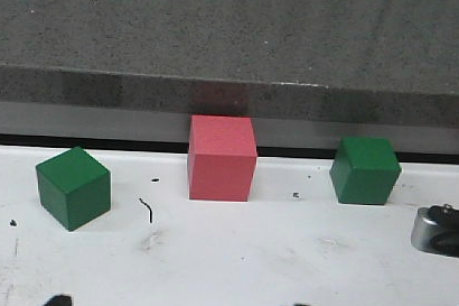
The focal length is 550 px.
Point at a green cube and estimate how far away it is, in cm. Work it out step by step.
Location: (73, 182)
Edges: (57, 156), (92, 218)
Apparent size = sqrt((92 - 57)^2 + (218 - 156)^2) = 71 px
Actual size ≈ 6.5 cm
Distance from the camera = focal length * actual size / apparent size = 550 * 6.5 / 71 = 50.4 cm
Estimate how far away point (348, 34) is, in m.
0.618
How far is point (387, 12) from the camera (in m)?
0.665
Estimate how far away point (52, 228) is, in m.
0.502
